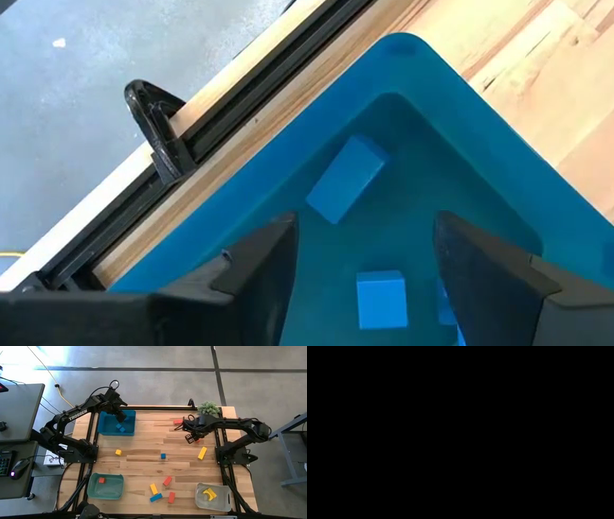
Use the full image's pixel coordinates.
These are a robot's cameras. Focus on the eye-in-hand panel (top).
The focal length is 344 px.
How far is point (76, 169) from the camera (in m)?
1.188
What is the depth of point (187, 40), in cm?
119.8
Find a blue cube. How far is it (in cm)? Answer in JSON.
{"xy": [381, 296], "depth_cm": 21.5}
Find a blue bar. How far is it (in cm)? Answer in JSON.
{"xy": [346, 180], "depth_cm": 24.1}
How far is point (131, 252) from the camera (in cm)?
26.1
